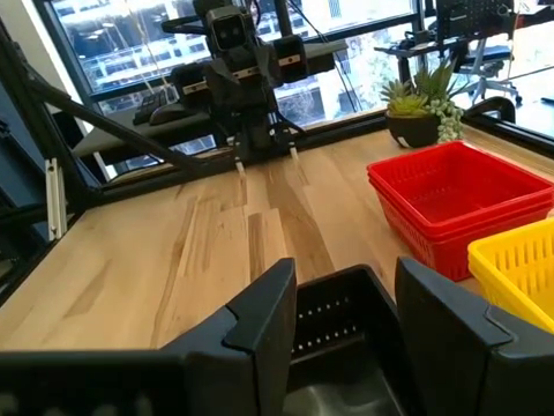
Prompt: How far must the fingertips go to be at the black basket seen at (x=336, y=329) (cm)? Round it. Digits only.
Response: 19

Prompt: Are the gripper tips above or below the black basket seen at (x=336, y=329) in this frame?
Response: above

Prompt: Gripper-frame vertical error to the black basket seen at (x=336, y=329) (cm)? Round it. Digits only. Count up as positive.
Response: -13

